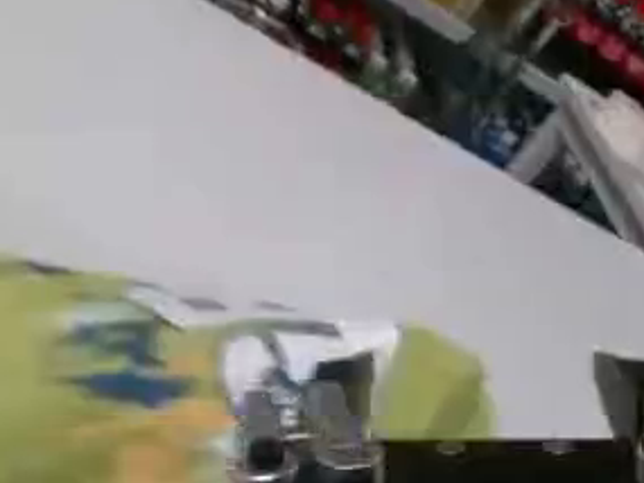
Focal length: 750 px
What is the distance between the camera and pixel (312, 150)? 52.4cm.
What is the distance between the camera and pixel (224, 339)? 32.5cm.
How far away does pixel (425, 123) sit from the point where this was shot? 143.7cm.
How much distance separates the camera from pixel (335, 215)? 47.7cm.
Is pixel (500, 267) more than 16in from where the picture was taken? Yep.
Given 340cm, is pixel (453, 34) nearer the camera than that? Yep.
